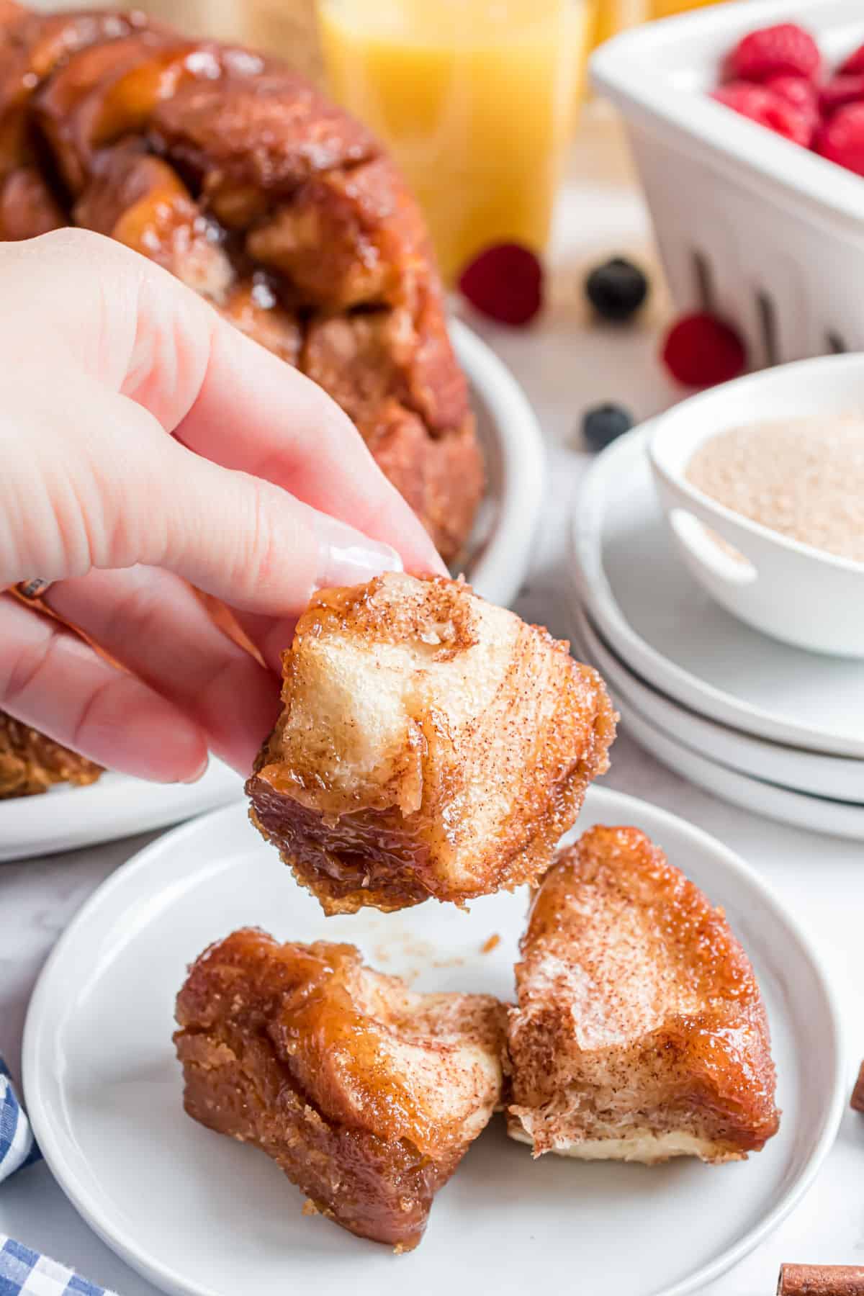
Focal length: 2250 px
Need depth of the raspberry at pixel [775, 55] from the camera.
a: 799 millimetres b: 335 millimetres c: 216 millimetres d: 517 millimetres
d
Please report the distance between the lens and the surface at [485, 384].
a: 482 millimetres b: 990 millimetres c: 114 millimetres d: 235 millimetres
a
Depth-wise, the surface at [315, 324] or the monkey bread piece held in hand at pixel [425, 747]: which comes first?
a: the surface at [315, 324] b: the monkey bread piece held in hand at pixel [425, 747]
b
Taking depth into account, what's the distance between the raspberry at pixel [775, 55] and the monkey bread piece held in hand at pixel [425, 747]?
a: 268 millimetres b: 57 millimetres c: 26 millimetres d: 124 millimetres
a
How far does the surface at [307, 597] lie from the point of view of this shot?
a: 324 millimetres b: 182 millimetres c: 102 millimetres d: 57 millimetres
a
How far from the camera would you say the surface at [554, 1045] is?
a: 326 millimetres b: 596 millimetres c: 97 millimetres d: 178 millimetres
a
